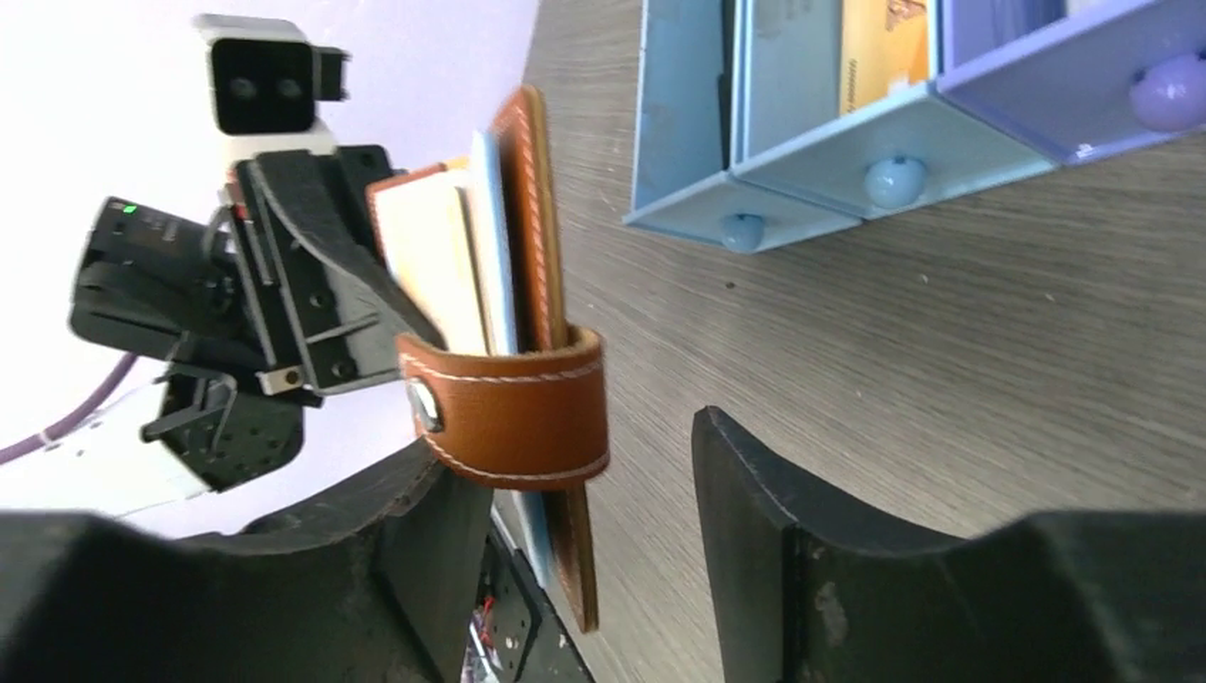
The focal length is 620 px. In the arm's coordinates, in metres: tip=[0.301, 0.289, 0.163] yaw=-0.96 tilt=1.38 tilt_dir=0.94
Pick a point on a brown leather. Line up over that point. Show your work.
Brown leather: pixel (521, 404)
Spot straight below the gripper: (945, 456)
Offset right in the image ≈ 0.042 m, ignoring height (the point only appears left of the landing spot because of the viewpoint)
Offset up in the image ≈ -0.010 m, ignoring height (the point only appears above the landing spot because of the viewpoint)
Image right, in the arm's axes = (cos(yaw), sin(yaw)) = (cos(-0.96), sin(-0.96)) = (0.574, -0.819)
Image up, in the arm's axes = (-sin(yaw), cos(yaw)) = (0.819, 0.574)
Move = offset right × image right + offset up × image up = 0.042 × (0.574, -0.819) + (-0.010) × (0.819, 0.574) = (0.016, -0.040) m
Goal = tip + move = (0.301, 0.289) + (0.016, -0.040) = (0.317, 0.249) m
Length of the move = √(0.016² + (-0.040)²) = 0.043 m
Lined up to begin with (within 0.02 m)? 0.043 ≥ 0.02, so no
